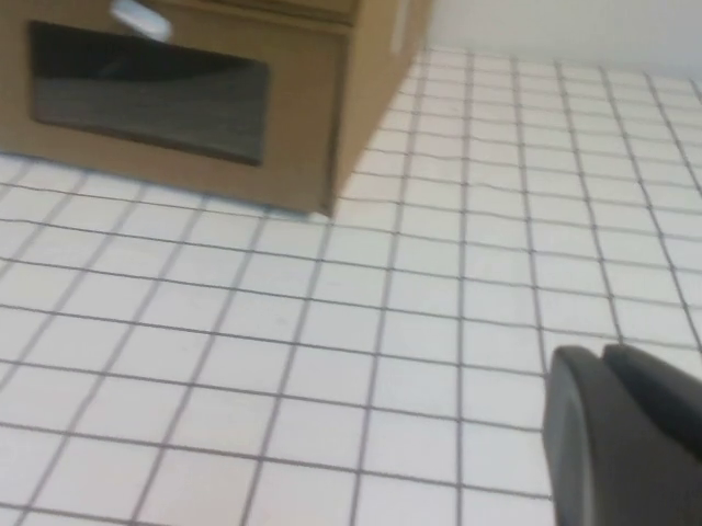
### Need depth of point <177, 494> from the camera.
The distance between the lens and point <177, 494> is 30.5 centimetres.

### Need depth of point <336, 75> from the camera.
The distance between the lens and point <336, 75> is 41.2 centimetres.

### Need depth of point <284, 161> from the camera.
The distance between the lens and point <284, 161> is 45.5 centimetres.

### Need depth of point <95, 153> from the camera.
The distance between the lens and point <95, 153> is 49.8 centimetres.

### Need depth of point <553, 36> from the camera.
The distance between the lens and point <553, 36> is 75.6 centimetres.

